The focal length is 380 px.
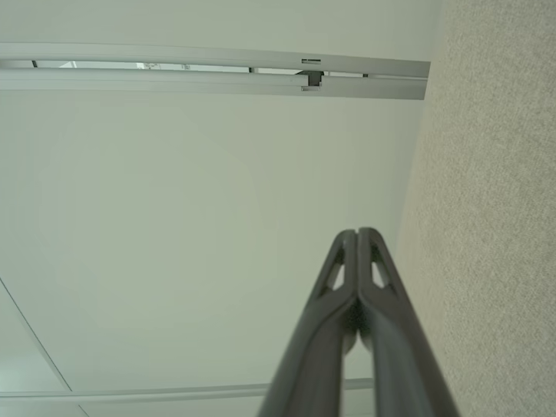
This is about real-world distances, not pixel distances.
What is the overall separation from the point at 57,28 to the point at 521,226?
2.384 feet

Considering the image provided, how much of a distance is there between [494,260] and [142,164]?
0.671 meters

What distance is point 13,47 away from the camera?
0.668m

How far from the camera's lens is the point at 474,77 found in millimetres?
257

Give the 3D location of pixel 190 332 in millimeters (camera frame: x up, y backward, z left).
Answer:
(-315, -1001, 216)

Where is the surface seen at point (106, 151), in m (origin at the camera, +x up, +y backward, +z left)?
(0.103, -0.750, 0.308)

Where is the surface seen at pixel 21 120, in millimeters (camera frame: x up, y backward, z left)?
(154, -731, 440)

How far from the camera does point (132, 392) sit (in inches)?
43.89

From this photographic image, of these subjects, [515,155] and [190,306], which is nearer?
[515,155]

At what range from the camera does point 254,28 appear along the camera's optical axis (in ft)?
2.041

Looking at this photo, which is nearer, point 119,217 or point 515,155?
point 515,155

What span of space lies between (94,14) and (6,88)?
0.206 meters

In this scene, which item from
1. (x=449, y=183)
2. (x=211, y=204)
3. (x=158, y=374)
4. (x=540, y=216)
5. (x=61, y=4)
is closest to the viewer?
(x=540, y=216)

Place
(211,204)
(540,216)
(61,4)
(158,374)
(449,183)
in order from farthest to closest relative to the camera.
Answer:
(158,374) > (211,204) > (61,4) > (449,183) > (540,216)

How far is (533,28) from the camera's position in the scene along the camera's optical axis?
0.187 m

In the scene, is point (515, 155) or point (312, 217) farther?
point (312, 217)

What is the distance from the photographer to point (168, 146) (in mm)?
738

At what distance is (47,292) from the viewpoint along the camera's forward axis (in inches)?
36.74

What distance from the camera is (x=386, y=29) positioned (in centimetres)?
60.3

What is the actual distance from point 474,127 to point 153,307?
872 mm

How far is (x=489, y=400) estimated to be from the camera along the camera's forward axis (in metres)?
0.236

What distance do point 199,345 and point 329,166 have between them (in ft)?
1.989

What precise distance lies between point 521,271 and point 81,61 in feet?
2.361
